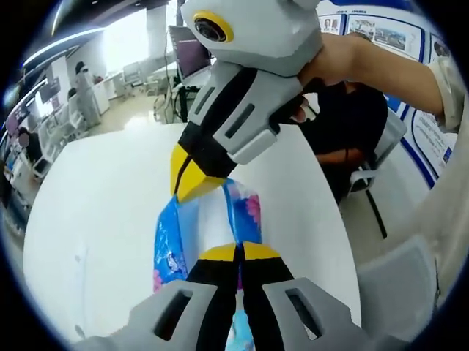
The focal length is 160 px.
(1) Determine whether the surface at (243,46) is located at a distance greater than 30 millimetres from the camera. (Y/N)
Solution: Y
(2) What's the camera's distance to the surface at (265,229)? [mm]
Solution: roughly 263 millimetres
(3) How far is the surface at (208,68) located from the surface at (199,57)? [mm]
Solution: roughly 109 millimetres
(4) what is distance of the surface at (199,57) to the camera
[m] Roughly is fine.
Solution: roughly 0.51 metres
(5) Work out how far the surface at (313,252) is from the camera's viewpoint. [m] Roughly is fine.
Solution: roughly 0.23 metres
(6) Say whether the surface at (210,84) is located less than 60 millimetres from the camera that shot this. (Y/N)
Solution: N
